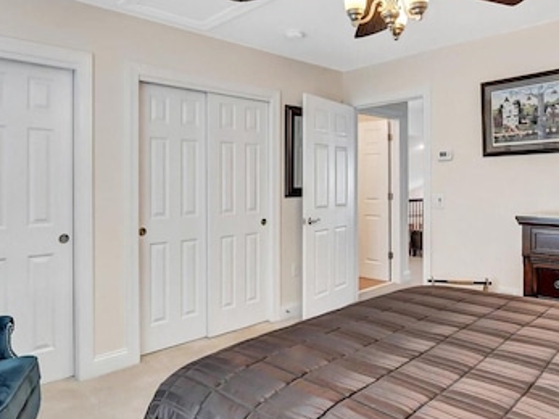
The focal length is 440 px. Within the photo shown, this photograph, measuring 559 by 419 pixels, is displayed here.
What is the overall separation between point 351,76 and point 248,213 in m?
1.74

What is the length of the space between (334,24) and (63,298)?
257cm

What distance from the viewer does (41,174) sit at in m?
2.88

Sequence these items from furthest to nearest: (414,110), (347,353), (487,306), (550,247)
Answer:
(414,110)
(550,247)
(487,306)
(347,353)

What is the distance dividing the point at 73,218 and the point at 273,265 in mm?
1632

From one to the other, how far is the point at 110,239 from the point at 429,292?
2.08m

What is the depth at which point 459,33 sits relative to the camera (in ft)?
10.3

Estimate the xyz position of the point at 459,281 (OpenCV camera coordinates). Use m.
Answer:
(1.41, 0.55, 3.33)

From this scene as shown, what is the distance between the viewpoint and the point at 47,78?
2868mm

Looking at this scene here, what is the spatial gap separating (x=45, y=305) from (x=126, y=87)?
147 cm

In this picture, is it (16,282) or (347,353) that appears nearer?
(347,353)

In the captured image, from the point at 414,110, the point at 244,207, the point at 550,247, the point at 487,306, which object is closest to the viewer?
the point at 487,306

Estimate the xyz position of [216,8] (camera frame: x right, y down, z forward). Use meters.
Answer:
(-0.40, -1.32, 2.86)

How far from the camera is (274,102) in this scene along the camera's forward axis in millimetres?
3829

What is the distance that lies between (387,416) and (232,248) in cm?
278

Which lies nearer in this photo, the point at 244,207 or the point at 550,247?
the point at 550,247

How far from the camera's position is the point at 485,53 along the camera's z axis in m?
3.20

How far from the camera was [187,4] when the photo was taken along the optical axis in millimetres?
2805

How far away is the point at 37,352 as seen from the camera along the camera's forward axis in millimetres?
2946

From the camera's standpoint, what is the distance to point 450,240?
3.51 metres

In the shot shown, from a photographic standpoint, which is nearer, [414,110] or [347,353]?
[347,353]

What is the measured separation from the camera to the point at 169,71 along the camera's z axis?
3236 millimetres

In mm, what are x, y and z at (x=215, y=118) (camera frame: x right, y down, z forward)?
(-494, -738, 3545)
